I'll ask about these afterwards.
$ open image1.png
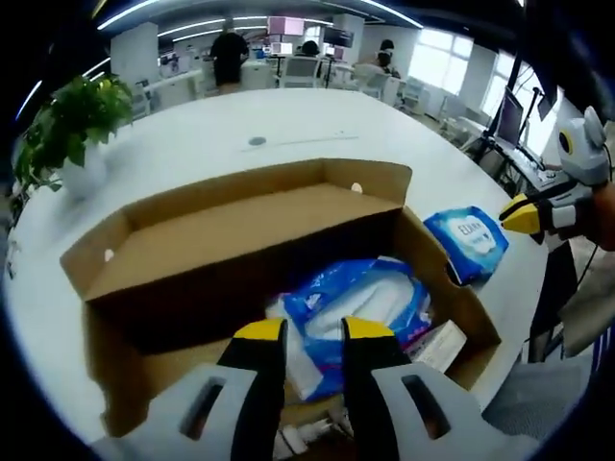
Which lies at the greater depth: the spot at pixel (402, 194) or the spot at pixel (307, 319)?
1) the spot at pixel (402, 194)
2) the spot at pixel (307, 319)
1)
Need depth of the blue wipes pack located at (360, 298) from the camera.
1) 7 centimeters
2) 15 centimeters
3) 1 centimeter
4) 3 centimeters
2)
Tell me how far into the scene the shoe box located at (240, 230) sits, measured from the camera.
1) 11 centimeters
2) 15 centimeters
2)
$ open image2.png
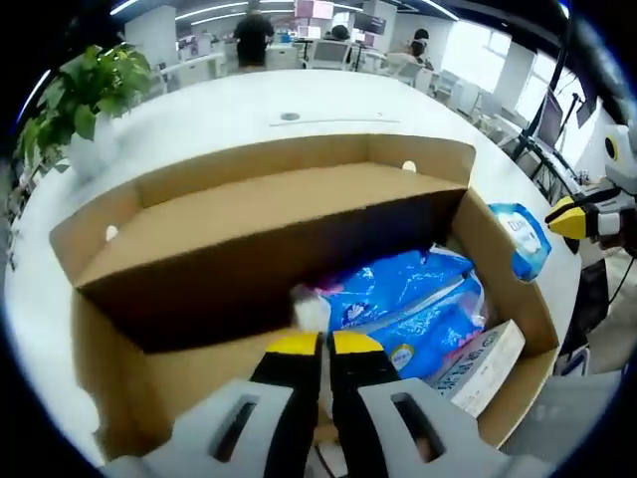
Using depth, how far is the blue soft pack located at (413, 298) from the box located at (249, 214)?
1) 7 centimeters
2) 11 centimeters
2)
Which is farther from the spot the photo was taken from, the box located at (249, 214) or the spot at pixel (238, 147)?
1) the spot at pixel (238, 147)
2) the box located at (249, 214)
1)
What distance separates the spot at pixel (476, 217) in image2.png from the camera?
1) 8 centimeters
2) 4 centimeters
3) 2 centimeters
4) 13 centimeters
4)
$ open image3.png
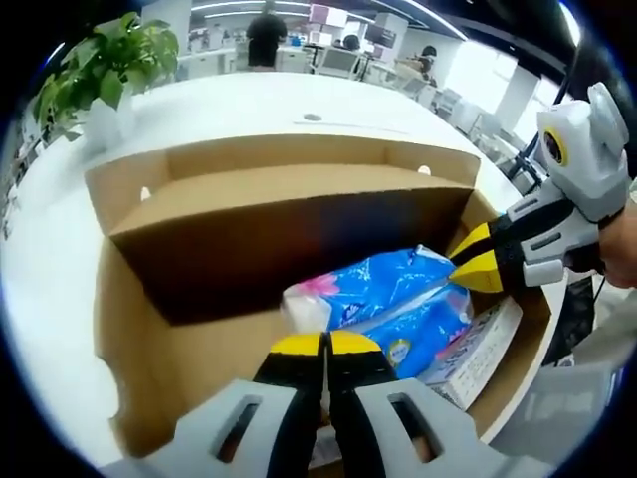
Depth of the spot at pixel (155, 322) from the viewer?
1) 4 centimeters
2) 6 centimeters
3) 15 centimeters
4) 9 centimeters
4)
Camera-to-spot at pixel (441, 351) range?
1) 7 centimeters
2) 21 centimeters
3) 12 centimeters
3)
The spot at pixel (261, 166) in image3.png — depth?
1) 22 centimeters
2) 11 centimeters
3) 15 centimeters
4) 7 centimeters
1)
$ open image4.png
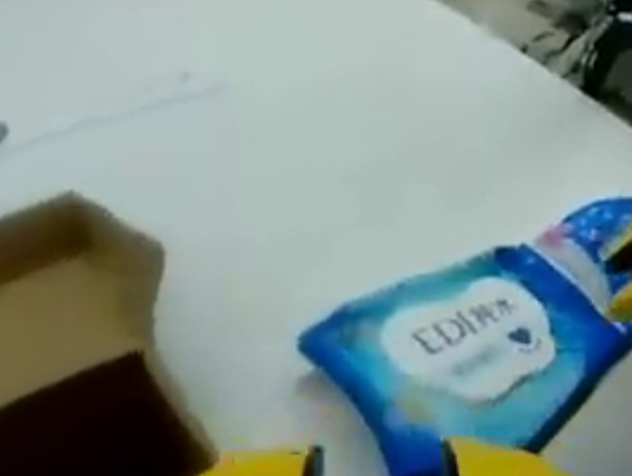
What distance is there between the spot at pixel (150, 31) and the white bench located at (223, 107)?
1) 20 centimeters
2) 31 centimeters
1)
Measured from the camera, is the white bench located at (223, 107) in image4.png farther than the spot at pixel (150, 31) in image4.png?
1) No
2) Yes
1)
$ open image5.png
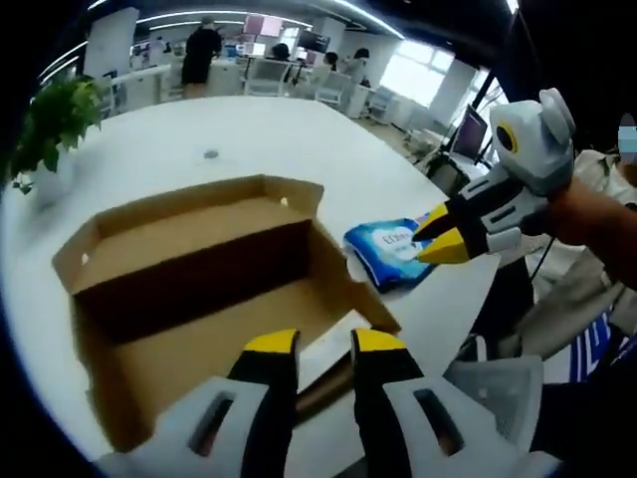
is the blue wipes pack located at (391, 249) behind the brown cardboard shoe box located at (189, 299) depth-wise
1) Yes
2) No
1)
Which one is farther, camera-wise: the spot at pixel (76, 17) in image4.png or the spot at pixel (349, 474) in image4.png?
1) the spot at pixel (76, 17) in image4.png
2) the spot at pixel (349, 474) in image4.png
1)
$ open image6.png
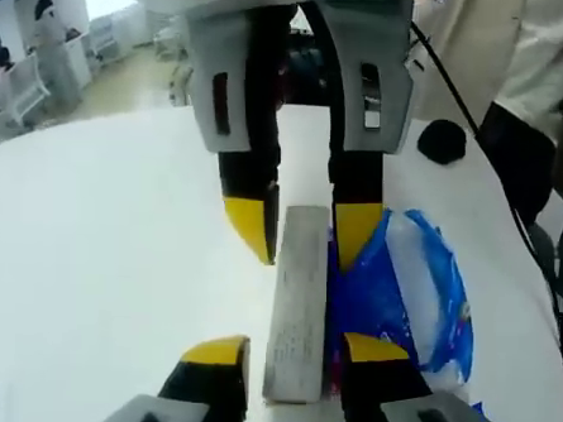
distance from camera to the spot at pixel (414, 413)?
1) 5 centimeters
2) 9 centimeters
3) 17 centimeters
1)
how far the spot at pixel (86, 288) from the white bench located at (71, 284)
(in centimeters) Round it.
2 centimeters
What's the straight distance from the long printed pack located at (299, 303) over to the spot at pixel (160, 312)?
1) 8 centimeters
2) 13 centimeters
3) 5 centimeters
2)
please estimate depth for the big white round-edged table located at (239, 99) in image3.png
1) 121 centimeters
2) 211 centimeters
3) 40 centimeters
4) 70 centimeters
3)
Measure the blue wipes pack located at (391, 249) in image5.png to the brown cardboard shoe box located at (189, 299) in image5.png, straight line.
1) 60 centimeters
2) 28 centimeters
2)
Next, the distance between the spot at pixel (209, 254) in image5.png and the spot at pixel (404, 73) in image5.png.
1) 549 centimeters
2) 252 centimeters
1)
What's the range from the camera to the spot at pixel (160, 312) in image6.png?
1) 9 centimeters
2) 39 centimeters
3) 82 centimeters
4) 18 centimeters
4)
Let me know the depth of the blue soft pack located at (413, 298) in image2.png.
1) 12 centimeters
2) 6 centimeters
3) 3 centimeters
1)
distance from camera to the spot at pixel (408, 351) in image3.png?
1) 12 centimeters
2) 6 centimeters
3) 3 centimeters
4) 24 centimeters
1)
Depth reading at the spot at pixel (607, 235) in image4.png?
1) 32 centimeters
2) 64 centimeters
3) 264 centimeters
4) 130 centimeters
1)
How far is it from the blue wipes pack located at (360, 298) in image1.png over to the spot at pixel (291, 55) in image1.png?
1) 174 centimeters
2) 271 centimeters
2)
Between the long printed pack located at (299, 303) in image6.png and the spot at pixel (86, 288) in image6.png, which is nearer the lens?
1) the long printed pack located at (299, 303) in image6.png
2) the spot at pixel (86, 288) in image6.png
1)
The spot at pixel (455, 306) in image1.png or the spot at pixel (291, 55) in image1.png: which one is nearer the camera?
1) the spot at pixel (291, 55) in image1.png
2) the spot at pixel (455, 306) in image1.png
2)
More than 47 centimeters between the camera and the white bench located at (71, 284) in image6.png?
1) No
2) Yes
1)
